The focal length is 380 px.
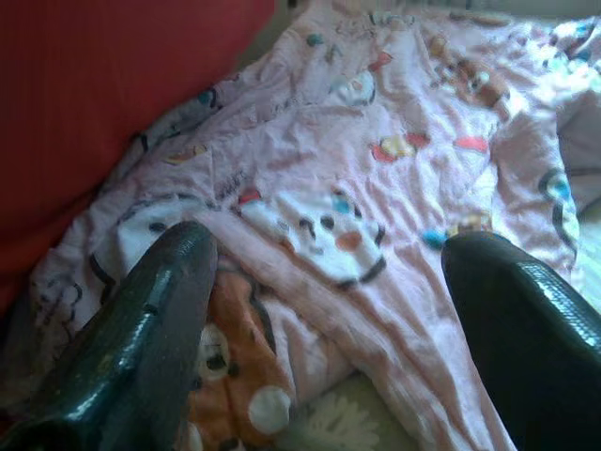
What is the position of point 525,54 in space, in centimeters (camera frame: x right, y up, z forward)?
(58.7, 45.4, 99.2)

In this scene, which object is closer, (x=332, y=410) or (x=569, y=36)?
(x=332, y=410)

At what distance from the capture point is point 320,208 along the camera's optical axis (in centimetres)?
49.9

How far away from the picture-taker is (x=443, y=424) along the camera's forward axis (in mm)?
351

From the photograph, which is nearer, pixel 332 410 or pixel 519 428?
pixel 519 428

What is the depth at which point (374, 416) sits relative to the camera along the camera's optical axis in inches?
14.84

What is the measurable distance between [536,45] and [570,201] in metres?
0.753

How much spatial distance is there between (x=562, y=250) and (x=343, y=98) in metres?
0.476

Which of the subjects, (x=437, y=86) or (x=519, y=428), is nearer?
(x=519, y=428)

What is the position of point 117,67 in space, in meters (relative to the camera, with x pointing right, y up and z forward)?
(-0.219, 0.188, 0.446)

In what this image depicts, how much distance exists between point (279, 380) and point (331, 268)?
0.127m

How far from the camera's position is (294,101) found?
77.3 centimetres

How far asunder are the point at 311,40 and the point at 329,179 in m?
0.521

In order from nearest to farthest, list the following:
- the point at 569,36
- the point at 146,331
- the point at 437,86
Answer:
the point at 146,331, the point at 437,86, the point at 569,36

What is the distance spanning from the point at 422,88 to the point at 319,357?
668mm

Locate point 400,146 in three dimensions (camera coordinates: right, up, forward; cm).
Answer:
(17.7, 14.5, 68.8)

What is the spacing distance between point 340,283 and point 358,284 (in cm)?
2.0

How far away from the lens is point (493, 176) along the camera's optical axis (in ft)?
1.917

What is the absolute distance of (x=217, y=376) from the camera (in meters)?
0.370

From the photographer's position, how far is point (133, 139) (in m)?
0.677

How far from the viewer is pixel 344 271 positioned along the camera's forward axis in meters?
0.417

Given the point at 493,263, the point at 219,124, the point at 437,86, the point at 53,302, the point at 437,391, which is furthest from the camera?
the point at 437,86

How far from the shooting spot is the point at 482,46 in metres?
1.045
